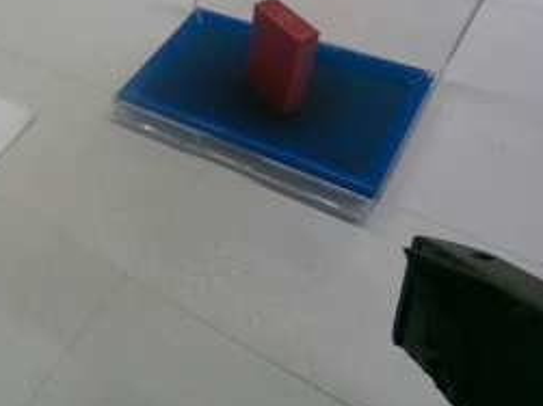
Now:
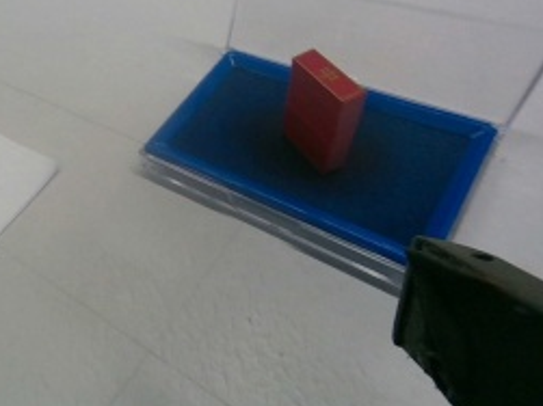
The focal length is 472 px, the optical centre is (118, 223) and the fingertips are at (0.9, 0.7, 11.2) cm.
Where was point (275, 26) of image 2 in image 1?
out of view
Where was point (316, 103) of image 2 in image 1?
[275, 46]
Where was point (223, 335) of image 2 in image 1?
[192, 259]
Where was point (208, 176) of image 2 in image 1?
[178, 118]
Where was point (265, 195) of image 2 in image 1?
[230, 134]
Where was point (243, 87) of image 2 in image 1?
[209, 41]
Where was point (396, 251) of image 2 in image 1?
[346, 178]
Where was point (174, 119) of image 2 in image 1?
[145, 69]
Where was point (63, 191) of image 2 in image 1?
[40, 137]
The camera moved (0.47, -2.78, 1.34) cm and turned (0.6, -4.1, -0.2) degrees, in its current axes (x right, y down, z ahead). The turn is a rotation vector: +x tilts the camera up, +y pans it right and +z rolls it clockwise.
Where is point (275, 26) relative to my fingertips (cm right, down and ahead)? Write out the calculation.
Match in image 1: out of view, so can't triangulate
Depth ≈ 29.2 cm
Right of the camera = (x − centre x) × depth / focal length = (275 − 118) × 29.2 / 472 = 9.7 cm
Down from the camera = (y − centre y) × depth / focal length = (26 − 223) × 29.2 / 472 = -12.2 cm
From the fingertips = (right, down, depth) − fingertips = (9.7, -12.2, 29.2) − (0.9, 0.7, 11.2) = (8.8, -12.9, 18.0) cm
Would the fingertips close on that exact spot? no
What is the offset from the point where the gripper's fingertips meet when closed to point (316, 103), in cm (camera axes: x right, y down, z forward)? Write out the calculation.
Match in image 1: (275, 46)
Lens distortion: small
With the camera's turn undone = (275, 46) rotated by (-0.6, 4.1, 0.2) degrees = (313, 48)
Parallax in y = 48 − 103 = -55 px
Pixels from centre = 48 − 223 = -175 px
Depth = (focal length × move down − pixels from centre × move ahead) / parallax = (472 × (-2.78) − (-175) × 1.34) / (-55) = (-1312.16 − (-234.5)) / (-55) = -1077.66 / (-55) = 19.6 cm
Right of the camera = (x − centre x) × depth / focal length = (316 − 118) × 19.6 / 472 = 8.2 cm
Down from the camera = (y − centre y) × depth / focal length = (103 − 223) × 19.6 / 472 = -5.0 cm
From the fingertips = (right, down, depth) − fingertips = (8.2, -5.0, 19.6) − (0.9, 0.7, 11.2) = (7.3, -5.7, 8.4) cm
Would the fingertips close on that exact spot? no
